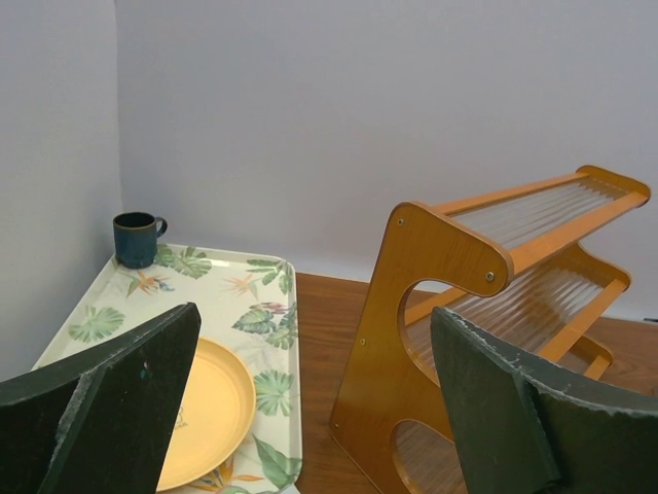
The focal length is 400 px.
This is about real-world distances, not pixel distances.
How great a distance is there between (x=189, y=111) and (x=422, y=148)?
0.393 m

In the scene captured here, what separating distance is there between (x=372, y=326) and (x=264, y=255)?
1.372ft

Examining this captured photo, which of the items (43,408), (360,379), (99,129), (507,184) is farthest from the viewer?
(507,184)

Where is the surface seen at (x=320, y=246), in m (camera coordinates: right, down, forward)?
(-0.030, -0.007, 0.779)

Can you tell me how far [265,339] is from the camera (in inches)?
22.94

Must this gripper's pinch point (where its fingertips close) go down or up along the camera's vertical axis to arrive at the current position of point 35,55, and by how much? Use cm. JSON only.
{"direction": "up", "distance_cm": 23.6}

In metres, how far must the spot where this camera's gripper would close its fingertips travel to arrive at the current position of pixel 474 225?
0.251

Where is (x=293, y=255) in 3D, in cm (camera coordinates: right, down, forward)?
(-8.2, 1.1, 78.8)

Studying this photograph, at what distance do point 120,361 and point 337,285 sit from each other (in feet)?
2.169

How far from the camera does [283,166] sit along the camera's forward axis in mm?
699

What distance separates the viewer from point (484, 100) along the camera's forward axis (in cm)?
65.4

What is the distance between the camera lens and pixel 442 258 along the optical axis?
30.9 cm

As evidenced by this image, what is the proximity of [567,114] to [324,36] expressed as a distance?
424mm

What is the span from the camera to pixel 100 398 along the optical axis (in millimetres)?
83

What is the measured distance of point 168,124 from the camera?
25.93 inches

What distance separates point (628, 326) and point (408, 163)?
1.938ft

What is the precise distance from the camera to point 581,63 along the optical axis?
0.630 meters

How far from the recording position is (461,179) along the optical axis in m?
0.720

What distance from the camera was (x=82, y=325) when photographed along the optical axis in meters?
0.536

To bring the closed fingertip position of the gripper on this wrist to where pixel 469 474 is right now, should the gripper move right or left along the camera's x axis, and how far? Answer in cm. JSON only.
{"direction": "right", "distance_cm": 4.5}

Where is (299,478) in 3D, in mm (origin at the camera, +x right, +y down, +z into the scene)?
(-38, 242, 423)

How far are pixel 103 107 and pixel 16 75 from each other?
0.191 m

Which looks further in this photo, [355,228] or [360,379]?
[355,228]

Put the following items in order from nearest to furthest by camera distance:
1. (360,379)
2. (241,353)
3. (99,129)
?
(360,379), (241,353), (99,129)

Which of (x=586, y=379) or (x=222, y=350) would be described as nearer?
(x=586, y=379)

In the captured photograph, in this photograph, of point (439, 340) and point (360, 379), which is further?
point (360, 379)

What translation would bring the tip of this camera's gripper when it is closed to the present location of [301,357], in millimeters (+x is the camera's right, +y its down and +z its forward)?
(-40, 129, 425)
